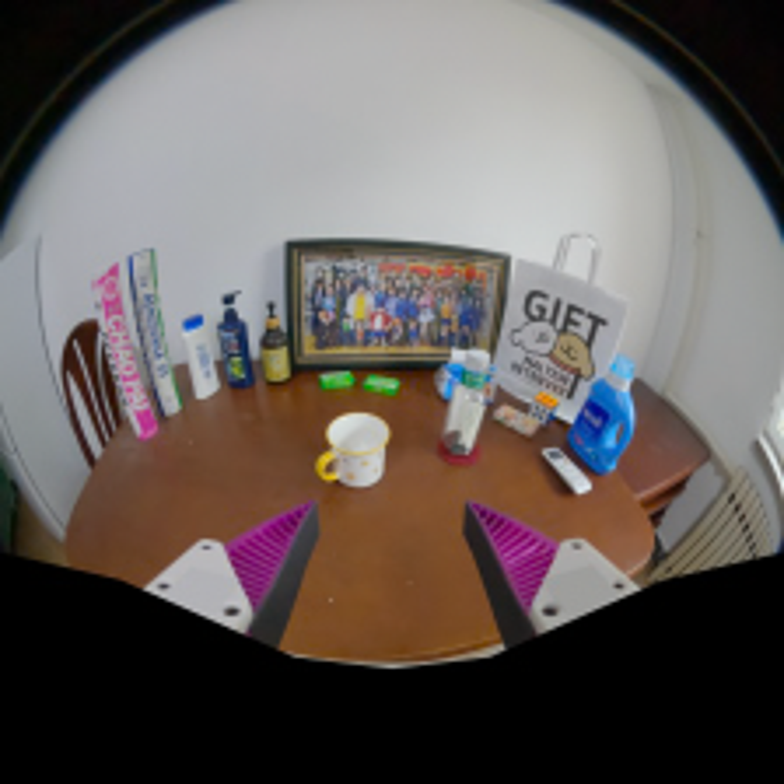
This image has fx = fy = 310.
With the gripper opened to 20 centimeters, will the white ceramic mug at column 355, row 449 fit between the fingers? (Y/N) Y
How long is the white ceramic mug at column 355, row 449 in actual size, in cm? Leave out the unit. 12.2
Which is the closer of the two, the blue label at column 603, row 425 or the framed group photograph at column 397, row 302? blue label
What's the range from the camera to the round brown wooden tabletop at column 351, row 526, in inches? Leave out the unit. 16.5
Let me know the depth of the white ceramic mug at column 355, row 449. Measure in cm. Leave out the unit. 43.3
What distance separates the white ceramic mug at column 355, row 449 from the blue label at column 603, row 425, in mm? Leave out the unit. 490
